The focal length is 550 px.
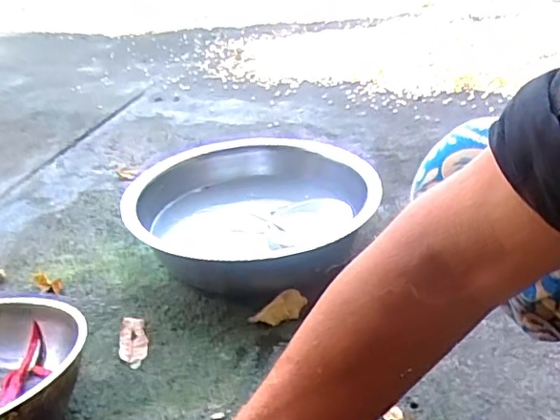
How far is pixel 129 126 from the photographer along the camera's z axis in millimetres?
1292

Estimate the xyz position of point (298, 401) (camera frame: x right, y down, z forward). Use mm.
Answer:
(10, 108, 312)

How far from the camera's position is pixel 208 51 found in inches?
68.70

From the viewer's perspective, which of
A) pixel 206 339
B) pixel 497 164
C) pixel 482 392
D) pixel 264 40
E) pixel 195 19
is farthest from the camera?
pixel 195 19

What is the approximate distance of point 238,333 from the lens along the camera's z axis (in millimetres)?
673

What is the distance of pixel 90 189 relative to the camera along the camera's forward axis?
103.8 centimetres

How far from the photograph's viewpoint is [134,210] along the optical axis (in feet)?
2.446

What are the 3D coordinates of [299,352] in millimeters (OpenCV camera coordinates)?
(11, 82, 316)

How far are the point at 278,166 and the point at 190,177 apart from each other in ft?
0.478

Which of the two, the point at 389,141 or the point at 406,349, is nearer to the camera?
the point at 406,349

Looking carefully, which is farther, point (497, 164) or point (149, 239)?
point (149, 239)

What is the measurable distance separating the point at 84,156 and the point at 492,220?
1.049 m

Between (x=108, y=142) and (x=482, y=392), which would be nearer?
(x=482, y=392)

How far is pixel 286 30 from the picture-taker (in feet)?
6.141

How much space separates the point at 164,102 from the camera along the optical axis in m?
1.390

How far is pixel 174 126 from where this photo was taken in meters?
1.274

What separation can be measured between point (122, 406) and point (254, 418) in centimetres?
31.3

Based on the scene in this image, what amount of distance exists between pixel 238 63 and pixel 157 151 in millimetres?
557

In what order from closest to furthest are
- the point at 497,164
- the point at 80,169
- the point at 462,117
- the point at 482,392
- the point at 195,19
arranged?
the point at 497,164 < the point at 482,392 < the point at 80,169 < the point at 462,117 < the point at 195,19

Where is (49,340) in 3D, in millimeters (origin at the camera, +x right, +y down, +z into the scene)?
(-266, 150, 636)

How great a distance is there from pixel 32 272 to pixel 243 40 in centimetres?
121.7

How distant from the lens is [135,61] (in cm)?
168.4

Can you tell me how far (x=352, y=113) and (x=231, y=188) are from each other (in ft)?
1.595
